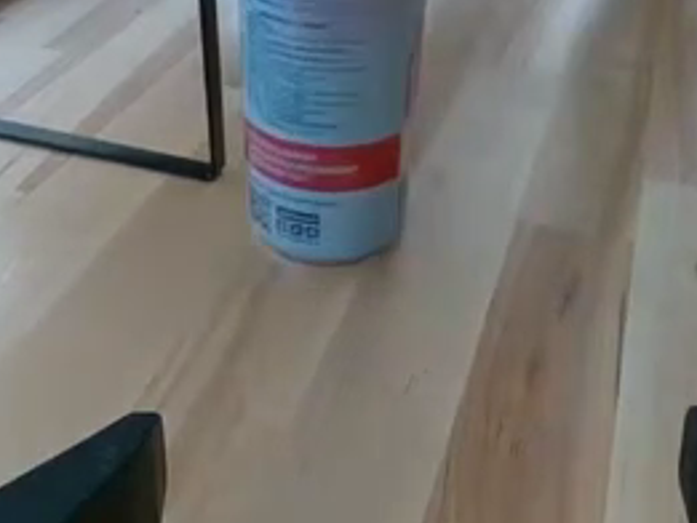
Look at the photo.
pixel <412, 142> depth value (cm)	37
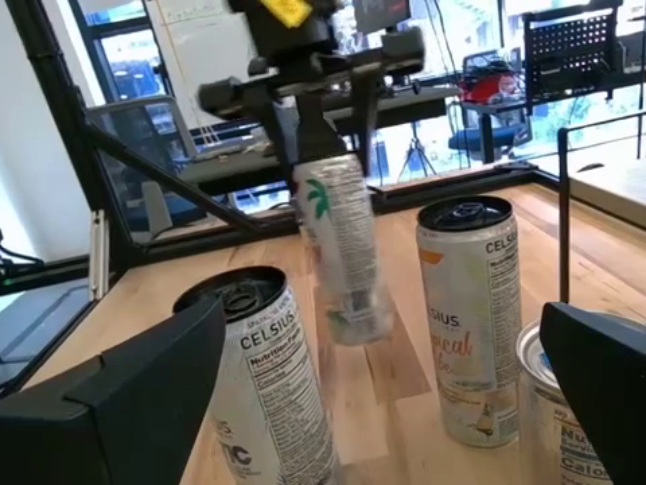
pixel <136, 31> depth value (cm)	349
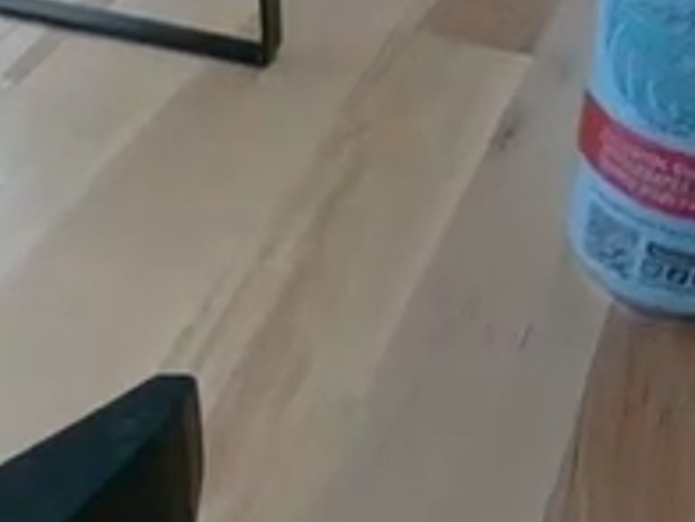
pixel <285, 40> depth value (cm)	35
